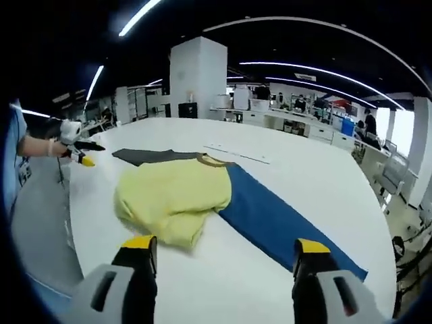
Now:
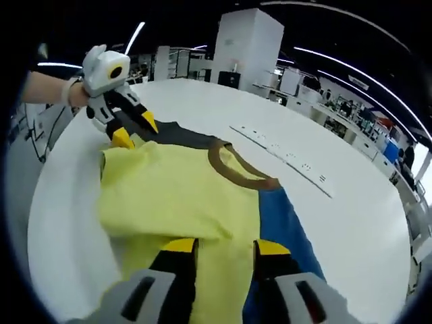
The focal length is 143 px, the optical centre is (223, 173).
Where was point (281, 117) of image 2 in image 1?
[235, 132]
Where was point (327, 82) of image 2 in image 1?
[277, 86]
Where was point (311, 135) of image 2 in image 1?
[258, 137]
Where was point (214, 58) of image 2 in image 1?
[170, 92]
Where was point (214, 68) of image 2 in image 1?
[173, 102]
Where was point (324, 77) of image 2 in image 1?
[273, 82]
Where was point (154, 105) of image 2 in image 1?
[145, 143]
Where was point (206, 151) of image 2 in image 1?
[195, 158]
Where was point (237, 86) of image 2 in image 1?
[196, 115]
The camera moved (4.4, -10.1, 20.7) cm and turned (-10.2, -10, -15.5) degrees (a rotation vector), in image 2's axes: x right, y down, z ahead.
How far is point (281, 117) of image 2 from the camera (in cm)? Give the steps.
Match in image 1: (235, 132)
Lens distortion: too large to triangulate
Depth ≈ 54.0 cm
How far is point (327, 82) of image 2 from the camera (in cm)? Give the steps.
Match in image 1: (277, 86)
Lens distortion: too large to triangulate
Depth ≈ 372.0 cm
